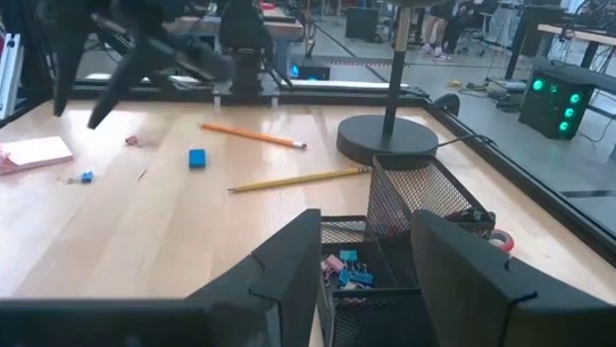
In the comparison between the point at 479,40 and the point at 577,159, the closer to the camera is the point at 577,159.
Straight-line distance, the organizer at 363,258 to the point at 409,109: 47 cm.
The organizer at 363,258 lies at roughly 34 cm from the camera.
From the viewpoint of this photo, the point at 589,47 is 279 cm away.
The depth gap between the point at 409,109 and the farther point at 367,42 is 355 cm.
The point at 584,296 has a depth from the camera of 6 cm.
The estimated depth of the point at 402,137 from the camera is 54 cm.
